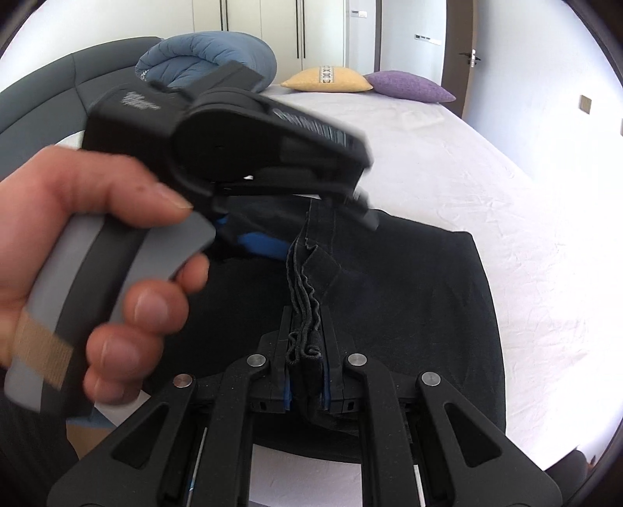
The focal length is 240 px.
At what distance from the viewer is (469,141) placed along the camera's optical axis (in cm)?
46.7

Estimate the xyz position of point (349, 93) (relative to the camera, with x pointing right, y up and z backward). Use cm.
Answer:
(17.5, 77.6, -88.9)

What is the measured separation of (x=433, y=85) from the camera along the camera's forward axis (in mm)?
751

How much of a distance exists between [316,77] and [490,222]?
106.8 centimetres

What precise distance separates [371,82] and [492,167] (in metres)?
0.78

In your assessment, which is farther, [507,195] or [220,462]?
[507,195]

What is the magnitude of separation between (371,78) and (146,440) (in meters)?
1.24

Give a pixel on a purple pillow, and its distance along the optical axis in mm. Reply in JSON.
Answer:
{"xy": [409, 86], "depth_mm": 787}

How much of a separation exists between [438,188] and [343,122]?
33.9 centimetres

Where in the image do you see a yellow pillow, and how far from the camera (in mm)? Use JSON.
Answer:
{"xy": [327, 79], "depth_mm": 875}

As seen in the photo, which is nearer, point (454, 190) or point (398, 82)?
point (454, 190)

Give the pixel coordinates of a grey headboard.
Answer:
(39, 105)

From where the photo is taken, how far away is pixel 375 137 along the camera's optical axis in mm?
438

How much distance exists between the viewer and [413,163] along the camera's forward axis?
35.6cm

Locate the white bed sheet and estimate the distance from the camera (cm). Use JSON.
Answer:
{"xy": [506, 187], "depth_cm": 31.5}

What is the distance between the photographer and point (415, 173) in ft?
1.08

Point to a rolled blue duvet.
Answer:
(210, 55)

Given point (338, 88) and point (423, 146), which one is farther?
point (338, 88)

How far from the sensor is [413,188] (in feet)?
0.99

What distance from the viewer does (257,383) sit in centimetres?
7.8

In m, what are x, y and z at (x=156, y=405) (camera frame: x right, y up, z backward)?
(-0.049, -0.045, -0.057)

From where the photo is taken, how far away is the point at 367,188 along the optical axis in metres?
0.30
